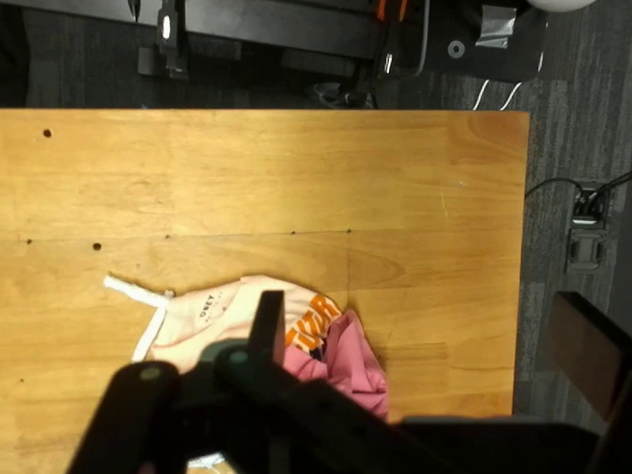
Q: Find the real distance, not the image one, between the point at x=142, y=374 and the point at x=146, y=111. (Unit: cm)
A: 49 centimeters
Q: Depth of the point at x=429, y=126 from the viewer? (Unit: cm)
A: 59 centimeters
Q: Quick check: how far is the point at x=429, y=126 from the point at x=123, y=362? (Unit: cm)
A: 46 centimeters
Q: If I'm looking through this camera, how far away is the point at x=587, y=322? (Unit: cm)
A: 14 centimeters
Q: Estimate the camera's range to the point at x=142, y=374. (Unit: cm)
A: 11 centimeters
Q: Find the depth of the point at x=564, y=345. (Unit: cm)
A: 15 centimeters
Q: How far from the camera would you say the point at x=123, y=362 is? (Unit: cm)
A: 59 centimeters
